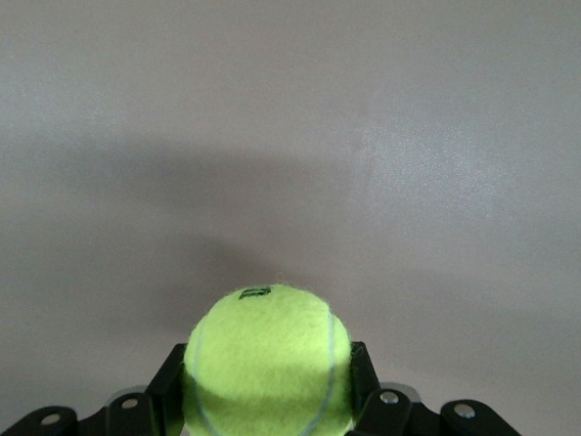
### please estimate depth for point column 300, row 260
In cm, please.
About 26.0 centimetres.

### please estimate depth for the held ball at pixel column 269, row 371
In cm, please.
About 12.7 centimetres.

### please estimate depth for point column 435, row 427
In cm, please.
About 10.6 centimetres.

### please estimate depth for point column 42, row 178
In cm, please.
About 26.4 centimetres.

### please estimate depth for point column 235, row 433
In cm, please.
About 12.4 centimetres.

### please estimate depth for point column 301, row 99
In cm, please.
About 24.9 centimetres.

